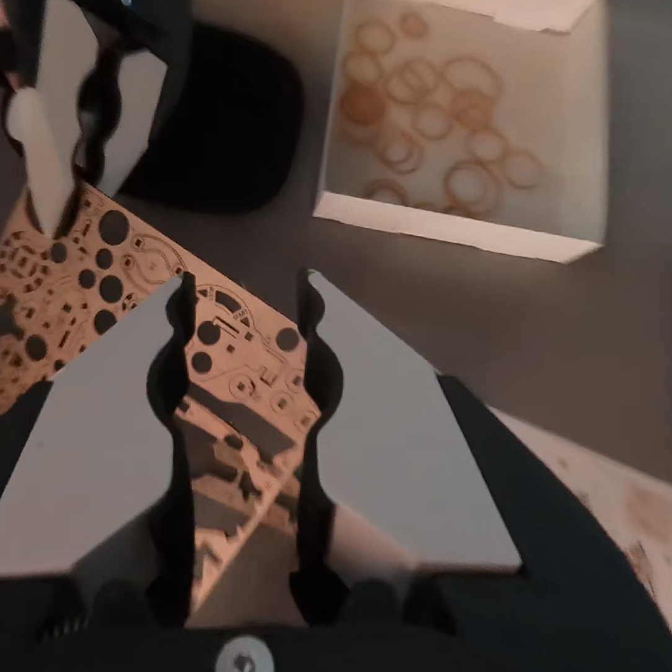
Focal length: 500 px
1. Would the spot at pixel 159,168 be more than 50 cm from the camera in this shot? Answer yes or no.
no
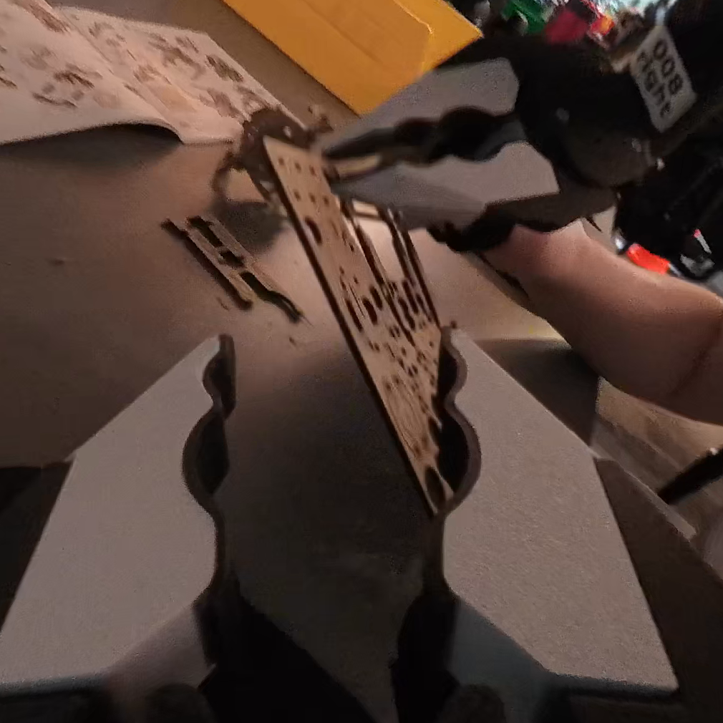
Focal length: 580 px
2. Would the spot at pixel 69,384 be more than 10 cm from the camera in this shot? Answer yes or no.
yes
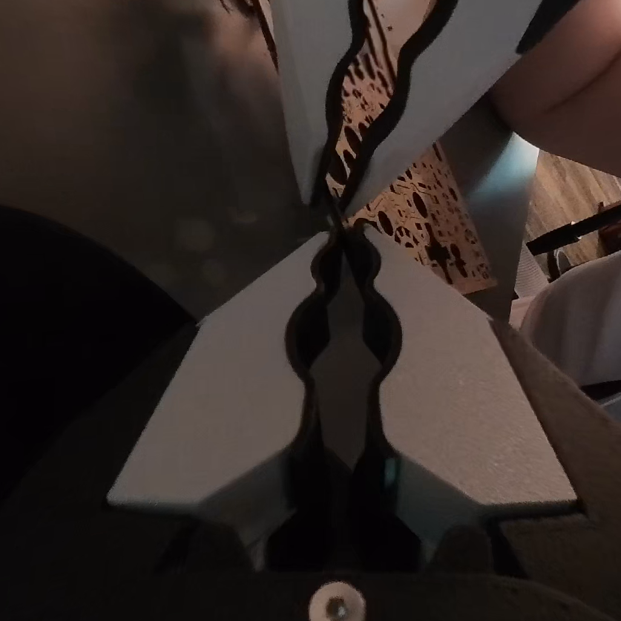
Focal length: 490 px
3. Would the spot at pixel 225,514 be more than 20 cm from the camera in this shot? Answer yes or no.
no
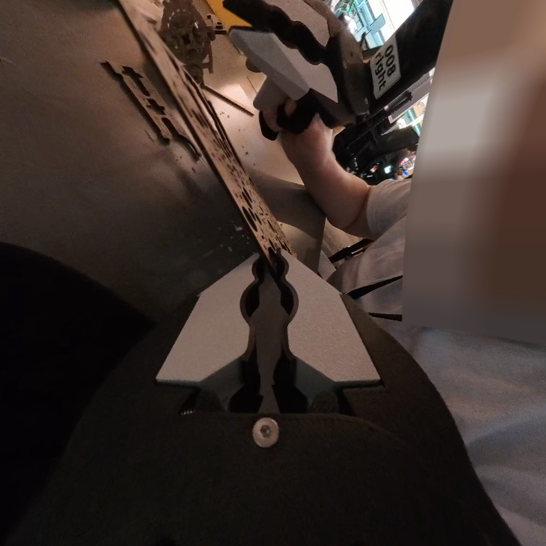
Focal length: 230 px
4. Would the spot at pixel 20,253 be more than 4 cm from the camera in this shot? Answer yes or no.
yes
